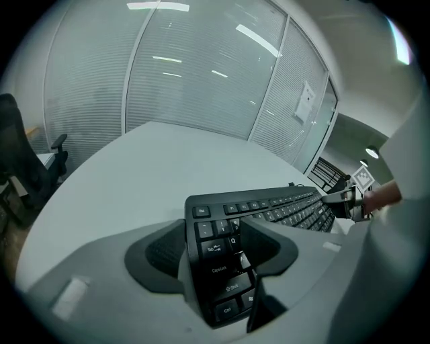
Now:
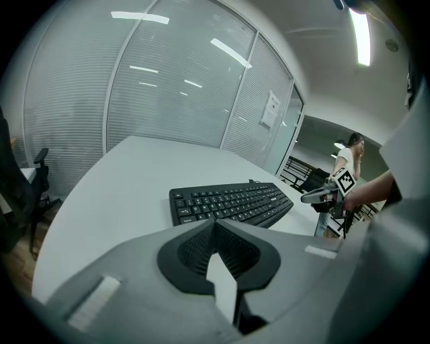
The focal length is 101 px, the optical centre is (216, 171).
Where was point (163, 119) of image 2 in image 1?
[187, 109]
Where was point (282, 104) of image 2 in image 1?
[317, 97]
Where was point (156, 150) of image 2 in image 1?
[177, 141]
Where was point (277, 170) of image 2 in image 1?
[304, 171]
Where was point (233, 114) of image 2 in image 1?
[264, 106]
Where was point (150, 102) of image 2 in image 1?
[173, 90]
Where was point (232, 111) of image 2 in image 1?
[263, 103]
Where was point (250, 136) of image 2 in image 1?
[282, 131]
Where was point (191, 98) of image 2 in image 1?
[218, 86]
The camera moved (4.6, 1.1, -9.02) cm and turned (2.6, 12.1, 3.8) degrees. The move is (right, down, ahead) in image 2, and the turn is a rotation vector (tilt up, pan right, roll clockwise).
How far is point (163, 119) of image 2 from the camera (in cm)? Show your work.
Same point in image 1: (187, 109)
Lens distortion: too large to triangulate
Estimated depth ≈ 68.9 cm
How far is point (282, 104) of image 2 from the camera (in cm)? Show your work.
Same point in image 1: (317, 97)
Lens distortion: too large to triangulate
Estimated depth ≈ 126.2 cm
